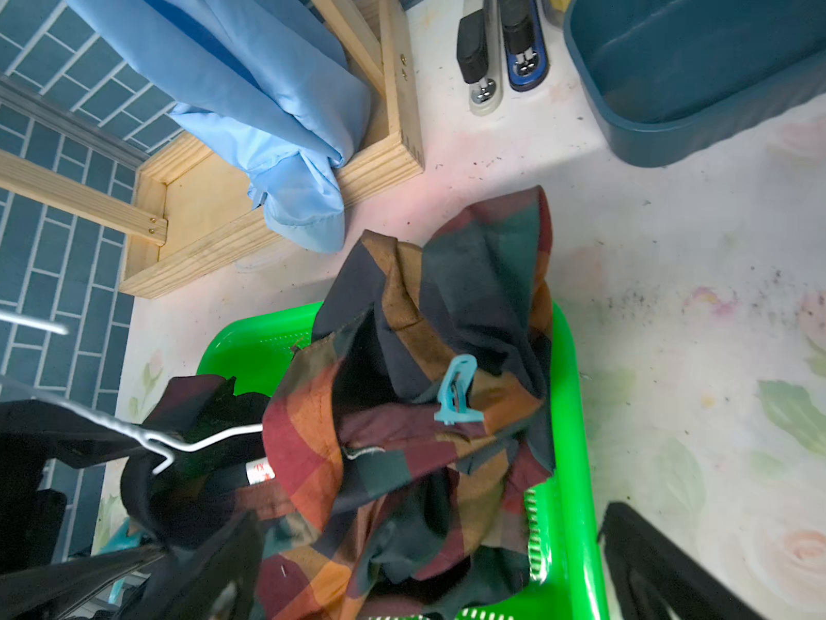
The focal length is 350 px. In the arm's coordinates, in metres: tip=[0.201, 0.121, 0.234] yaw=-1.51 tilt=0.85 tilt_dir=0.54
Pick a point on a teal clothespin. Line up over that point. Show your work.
Teal clothespin: at (453, 394)
Where the gripper would land: (537, 466)
Offset right in the image ~ -0.023 m
Offset up in the image ~ 0.036 m
Image right, in the arm's axes = (cos(yaw), sin(yaw)) = (cos(-1.51), sin(-1.51)) = (0.061, -0.998)
Image up, in the arm's axes = (-sin(yaw), cos(yaw)) = (0.998, 0.061)
Move = offset right * image right + offset up * image up = -0.023 * (0.061, -0.998) + 0.036 * (0.998, 0.061) = (0.035, 0.025) m
Target = tip + move = (0.201, 0.121) + (0.035, 0.025) = (0.236, 0.146) m
Distance to move = sqrt(0.035**2 + 0.025**2) = 0.043 m
Already lined up (within 0.02 m)? 0.043 >= 0.02, so no
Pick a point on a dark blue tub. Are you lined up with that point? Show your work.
Dark blue tub: at (690, 70)
Where the gripper would land: (537, 466)
Offset right in the image ~ 0.136 m
Offset up in the image ~ 0.298 m
Image right, in the arm's axes = (cos(yaw), sin(yaw)) = (cos(-1.51), sin(-1.51)) = (0.061, -0.998)
Image up, in the arm's axes = (-sin(yaw), cos(yaw)) = (0.998, 0.061)
Move = offset right * image right + offset up * image up = 0.136 * (0.061, -0.998) + 0.298 * (0.998, 0.061) = (0.306, -0.118) m
Target = tip + move = (0.201, 0.121) + (0.306, -0.118) = (0.507, 0.003) m
Distance to move = sqrt(0.306**2 + (-0.118)**2) = 0.328 m
Lined up (within 0.02 m)? 0.328 >= 0.02, so no
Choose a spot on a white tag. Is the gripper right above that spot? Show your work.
White tag: at (260, 474)
Where the gripper would land: (537, 466)
Offset right in the image ~ -0.142 m
Offset up in the image ~ -0.004 m
Image right, in the arm's axes = (cos(yaw), sin(yaw)) = (cos(-1.51), sin(-1.51)) = (0.061, -0.998)
Image up, in the arm's axes = (-sin(yaw), cos(yaw)) = (0.998, 0.061)
Move = offset right * image right + offset up * image up = -0.142 * (0.061, -0.998) + (-0.004) * (0.998, 0.061) = (-0.013, 0.141) m
Target = tip + move = (0.201, 0.121) + (-0.013, 0.141) = (0.188, 0.262) m
Distance to move = sqrt((-0.013)**2 + 0.141**2) = 0.142 m
Lined up (within 0.02 m)? 0.142 >= 0.02, so no
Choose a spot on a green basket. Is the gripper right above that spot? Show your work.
Green basket: at (250, 352)
Where the gripper would land: (537, 466)
Offset right in the image ~ -0.292 m
Offset up in the image ~ 0.092 m
Image right, in the arm's axes = (cos(yaw), sin(yaw)) = (cos(-1.51), sin(-1.51)) = (0.061, -0.998)
Image up, in the arm's axes = (-sin(yaw), cos(yaw)) = (0.998, 0.061)
Move = offset right * image right + offset up * image up = -0.292 * (0.061, -0.998) + 0.092 * (0.998, 0.061) = (0.074, 0.297) m
Target = tip + move = (0.201, 0.121) + (0.074, 0.297) = (0.275, 0.418) m
Distance to move = sqrt(0.074**2 + 0.297**2) = 0.306 m
Lined up (within 0.02 m)? 0.306 >= 0.02, so no
